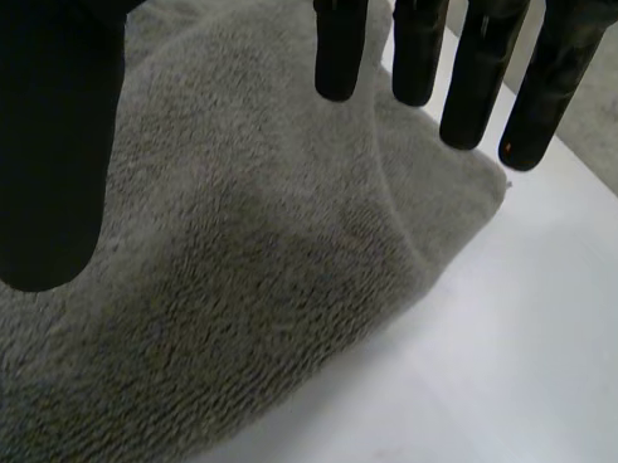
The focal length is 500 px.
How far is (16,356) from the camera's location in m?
0.168

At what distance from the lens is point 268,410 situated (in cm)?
19.0

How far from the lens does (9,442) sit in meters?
0.151

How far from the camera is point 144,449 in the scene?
164 mm

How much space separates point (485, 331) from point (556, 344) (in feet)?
0.224

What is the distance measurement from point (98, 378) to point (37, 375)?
0.062ft

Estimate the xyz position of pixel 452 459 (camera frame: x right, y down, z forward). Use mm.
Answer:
(65, 104, 220)

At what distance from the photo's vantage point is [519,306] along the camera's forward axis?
329mm

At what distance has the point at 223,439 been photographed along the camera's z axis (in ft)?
0.579

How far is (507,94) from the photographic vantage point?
26.36 inches

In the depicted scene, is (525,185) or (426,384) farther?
(525,185)

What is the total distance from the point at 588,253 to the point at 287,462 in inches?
15.15

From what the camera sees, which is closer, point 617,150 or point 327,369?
point 327,369

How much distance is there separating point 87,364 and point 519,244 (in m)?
0.326

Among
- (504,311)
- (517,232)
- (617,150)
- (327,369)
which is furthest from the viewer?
(617,150)

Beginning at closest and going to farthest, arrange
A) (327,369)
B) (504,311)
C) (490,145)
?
(327,369) < (504,311) < (490,145)

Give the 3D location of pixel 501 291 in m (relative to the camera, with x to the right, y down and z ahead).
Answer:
(0.131, 0.041, 0.331)

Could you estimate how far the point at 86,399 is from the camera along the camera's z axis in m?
0.167

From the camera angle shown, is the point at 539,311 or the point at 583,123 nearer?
the point at 539,311

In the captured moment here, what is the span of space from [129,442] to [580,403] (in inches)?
10.39

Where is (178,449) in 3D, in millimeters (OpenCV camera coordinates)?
(-45, 75, 168)

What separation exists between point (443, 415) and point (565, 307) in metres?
0.182

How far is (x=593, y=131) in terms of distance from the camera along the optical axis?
645mm
